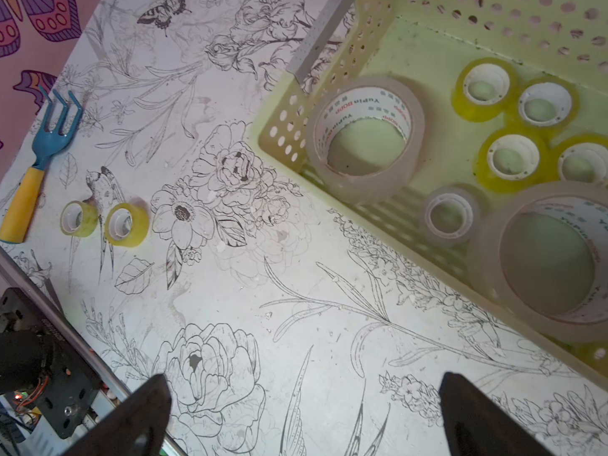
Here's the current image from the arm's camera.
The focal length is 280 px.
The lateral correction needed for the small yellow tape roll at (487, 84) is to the right.
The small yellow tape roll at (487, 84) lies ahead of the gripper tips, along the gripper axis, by 0.22 m.
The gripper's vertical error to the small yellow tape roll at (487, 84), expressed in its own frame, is 0.08 m up.
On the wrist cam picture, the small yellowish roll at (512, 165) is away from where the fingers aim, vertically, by 0.03 m up.
